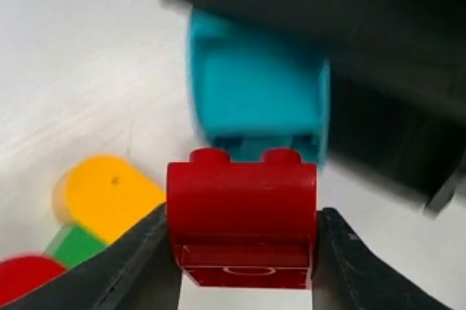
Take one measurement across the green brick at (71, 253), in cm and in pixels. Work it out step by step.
True span ≈ 1.9 cm
Opposite edges: (63, 266), (87, 231)
Apparent span = √((87 − 63)² + (266 − 231)²) = 42 px
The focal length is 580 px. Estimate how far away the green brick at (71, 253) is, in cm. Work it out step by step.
Depth = focal length × true span ÷ apparent span = 580 × 1.9 ÷ 42 = 26.2 cm
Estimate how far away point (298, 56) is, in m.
0.128
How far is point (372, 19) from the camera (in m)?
0.117
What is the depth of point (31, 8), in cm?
30.1
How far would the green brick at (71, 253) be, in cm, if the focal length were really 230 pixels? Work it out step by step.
Depth = focal length × true span ÷ apparent span = 230 × 1.9 ÷ 42 = 10.4 cm
